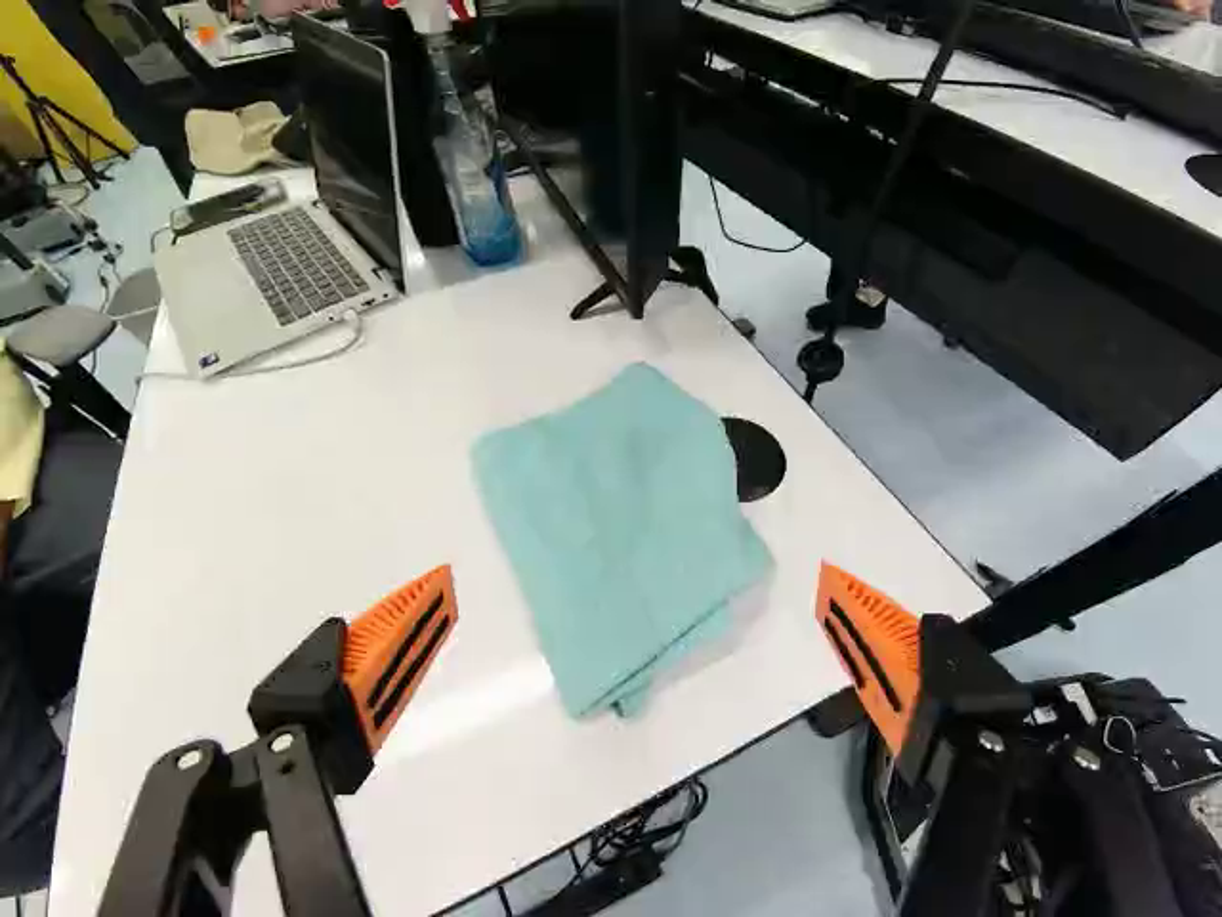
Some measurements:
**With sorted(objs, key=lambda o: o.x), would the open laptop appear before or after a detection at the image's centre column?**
before

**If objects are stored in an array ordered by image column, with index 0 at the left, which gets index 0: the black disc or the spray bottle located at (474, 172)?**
the spray bottle

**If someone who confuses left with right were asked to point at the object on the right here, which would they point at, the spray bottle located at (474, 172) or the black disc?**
the spray bottle

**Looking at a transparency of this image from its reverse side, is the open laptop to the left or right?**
right

